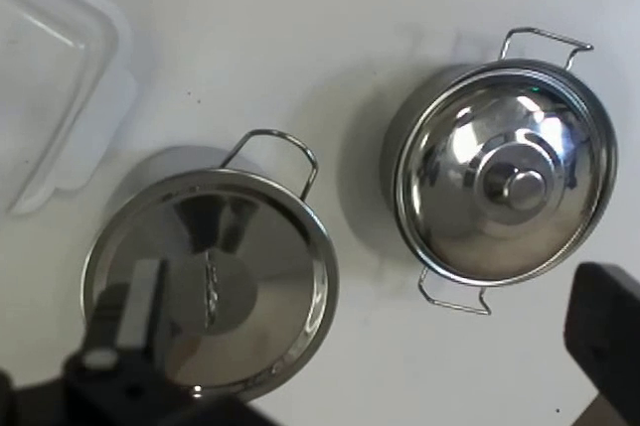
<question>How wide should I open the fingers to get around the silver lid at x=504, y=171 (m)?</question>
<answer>0.101 m</answer>
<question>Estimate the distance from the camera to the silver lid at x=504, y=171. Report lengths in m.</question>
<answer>0.305 m</answer>
